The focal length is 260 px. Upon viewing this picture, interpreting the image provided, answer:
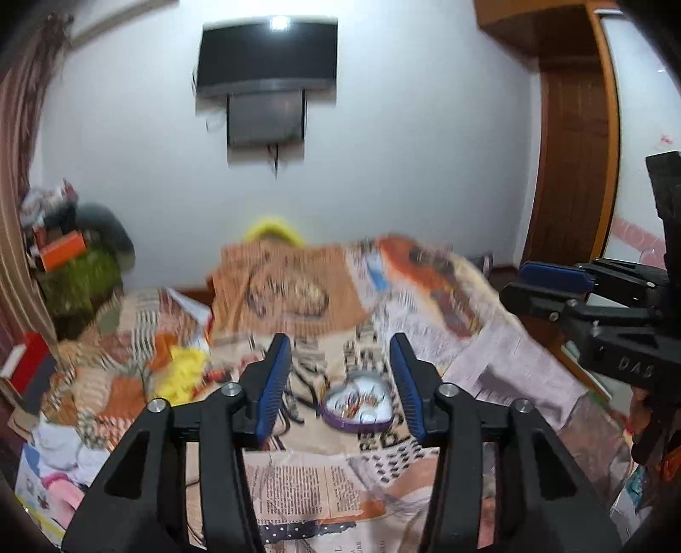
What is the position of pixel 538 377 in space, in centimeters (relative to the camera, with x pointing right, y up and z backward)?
(35.5, -18.6, -34.3)

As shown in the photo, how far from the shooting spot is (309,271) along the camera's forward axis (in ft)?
2.449

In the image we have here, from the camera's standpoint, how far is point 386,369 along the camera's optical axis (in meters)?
0.408

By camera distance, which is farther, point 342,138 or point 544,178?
point 544,178

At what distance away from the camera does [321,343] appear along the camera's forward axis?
0.514 meters

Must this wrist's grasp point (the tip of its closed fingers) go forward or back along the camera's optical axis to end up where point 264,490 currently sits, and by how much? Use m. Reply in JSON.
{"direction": "forward", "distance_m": 0.084}

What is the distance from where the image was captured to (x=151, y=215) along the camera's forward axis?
119.1 centimetres

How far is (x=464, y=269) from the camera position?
2.561ft

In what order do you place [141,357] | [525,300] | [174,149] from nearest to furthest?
[525,300] → [141,357] → [174,149]

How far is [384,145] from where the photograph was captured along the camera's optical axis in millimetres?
1375

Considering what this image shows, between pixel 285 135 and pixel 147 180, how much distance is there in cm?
82.7

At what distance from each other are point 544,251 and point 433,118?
54.00 inches

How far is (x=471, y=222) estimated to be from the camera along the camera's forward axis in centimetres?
176.2

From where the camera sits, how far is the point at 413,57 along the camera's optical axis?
1141 millimetres

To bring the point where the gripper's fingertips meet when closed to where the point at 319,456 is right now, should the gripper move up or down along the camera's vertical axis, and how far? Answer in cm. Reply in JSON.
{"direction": "down", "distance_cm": 19.5}

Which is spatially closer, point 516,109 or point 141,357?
point 141,357

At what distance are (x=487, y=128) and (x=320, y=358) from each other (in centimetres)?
190.1

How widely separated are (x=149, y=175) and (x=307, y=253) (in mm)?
1111

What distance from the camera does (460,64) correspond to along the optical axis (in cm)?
119.7

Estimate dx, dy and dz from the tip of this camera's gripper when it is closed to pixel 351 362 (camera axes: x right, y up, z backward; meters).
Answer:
(0.018, -0.113, -0.289)

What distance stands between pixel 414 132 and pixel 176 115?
138.2 centimetres

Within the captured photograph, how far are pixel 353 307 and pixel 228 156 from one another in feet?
3.550

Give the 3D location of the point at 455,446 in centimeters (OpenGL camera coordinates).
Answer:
(3.0, -4.6, -5.4)

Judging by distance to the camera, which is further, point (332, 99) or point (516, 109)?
point (516, 109)

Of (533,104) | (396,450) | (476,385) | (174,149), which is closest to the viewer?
(396,450)

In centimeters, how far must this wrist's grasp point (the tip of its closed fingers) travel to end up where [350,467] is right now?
23.6

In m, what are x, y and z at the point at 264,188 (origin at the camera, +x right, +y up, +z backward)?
(-0.419, 0.465, -1.327)
